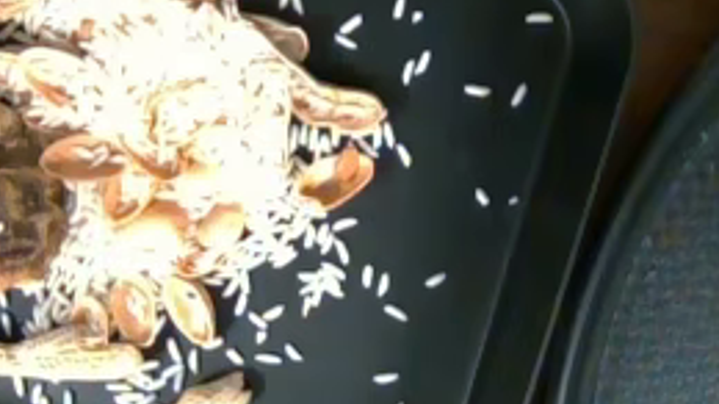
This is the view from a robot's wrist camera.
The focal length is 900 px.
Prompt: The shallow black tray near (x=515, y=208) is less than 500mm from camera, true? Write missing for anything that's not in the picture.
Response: Yep.

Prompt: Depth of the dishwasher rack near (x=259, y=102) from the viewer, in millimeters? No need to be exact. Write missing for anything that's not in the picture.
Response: missing

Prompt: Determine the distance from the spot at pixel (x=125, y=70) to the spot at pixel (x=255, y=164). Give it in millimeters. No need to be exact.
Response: 39

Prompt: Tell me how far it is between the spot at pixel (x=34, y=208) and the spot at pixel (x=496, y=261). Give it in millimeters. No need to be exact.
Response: 113

